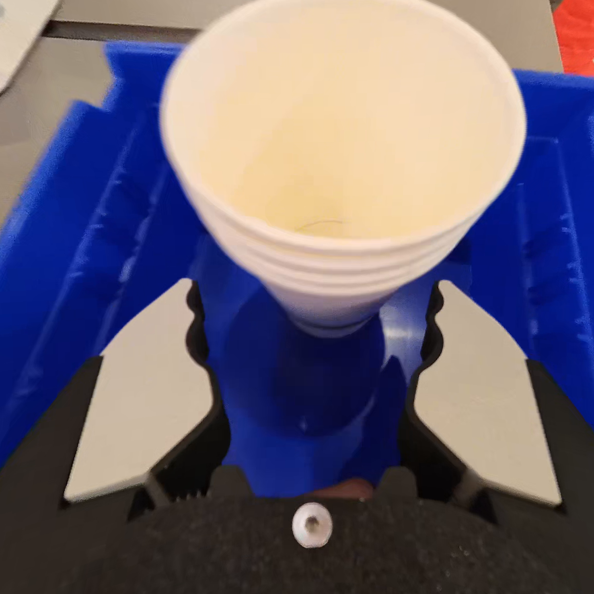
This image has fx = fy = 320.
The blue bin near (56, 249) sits 13.1 centimetres from the camera.
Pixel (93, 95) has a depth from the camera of 28.9 centimetres.
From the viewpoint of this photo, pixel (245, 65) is 9.8 centimetres away.
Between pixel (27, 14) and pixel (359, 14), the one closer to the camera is pixel (359, 14).
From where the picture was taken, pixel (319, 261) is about 7.4 centimetres away.
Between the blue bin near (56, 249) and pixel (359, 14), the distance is 13.3 centimetres.
